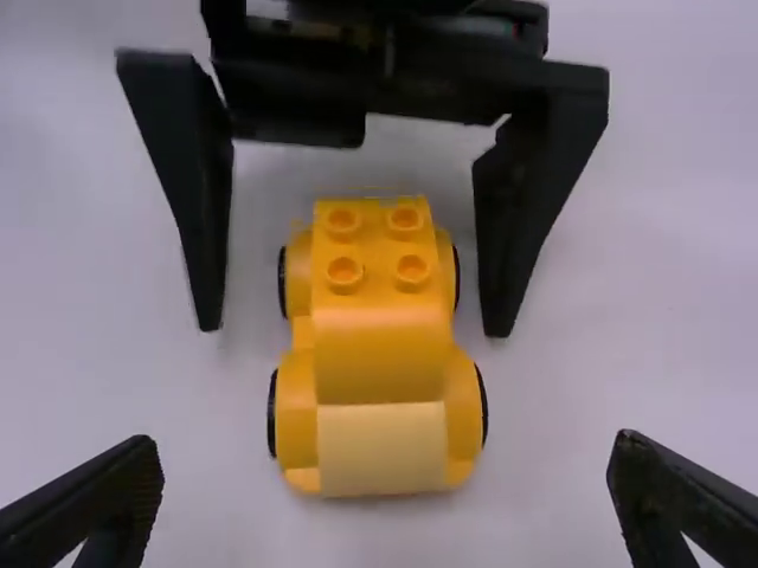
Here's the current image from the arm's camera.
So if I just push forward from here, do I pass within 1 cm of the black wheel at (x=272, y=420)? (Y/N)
N

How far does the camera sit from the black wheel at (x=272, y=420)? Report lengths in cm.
12.0

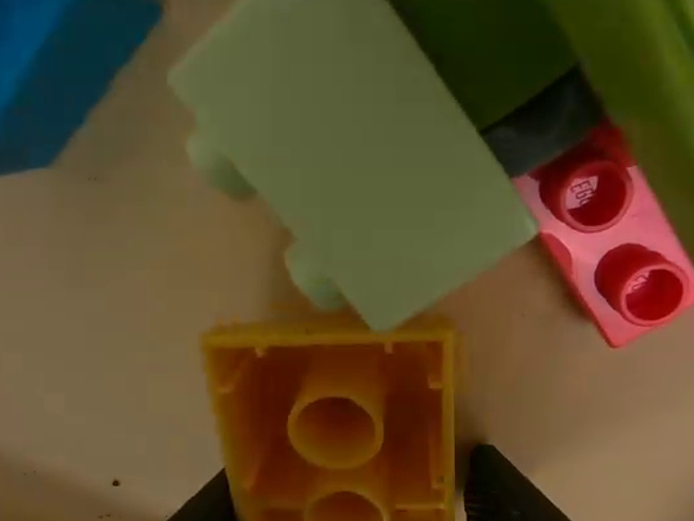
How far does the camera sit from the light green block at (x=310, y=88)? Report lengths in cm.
4.8

